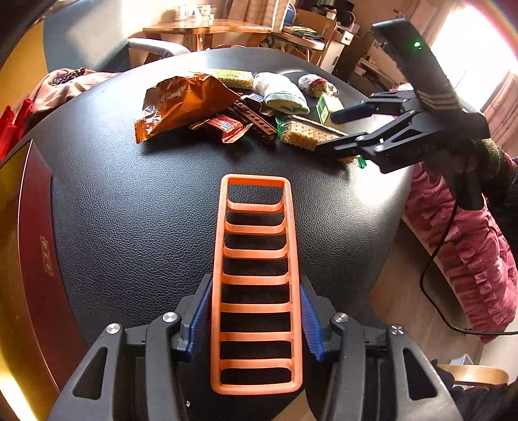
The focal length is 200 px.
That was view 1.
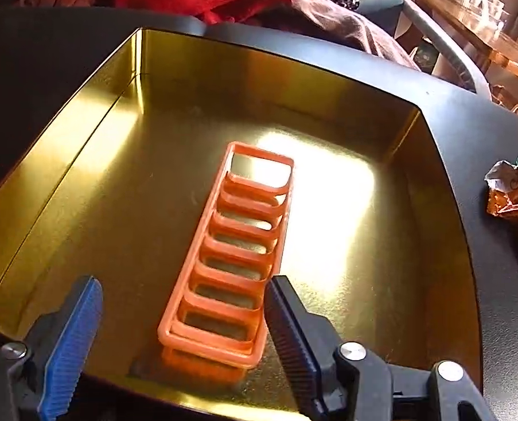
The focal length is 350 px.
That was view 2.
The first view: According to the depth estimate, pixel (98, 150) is 16.1 centimetres from the camera.
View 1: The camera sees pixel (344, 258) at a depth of 16.1 centimetres.
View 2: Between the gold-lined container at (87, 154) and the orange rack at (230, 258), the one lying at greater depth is the gold-lined container.
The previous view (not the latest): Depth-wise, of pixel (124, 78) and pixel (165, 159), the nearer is pixel (165, 159).
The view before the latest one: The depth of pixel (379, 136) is 11.2 centimetres.
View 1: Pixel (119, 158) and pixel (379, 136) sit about 23.3 centimetres from each other.
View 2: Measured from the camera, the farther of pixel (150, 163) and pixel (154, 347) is pixel (150, 163).
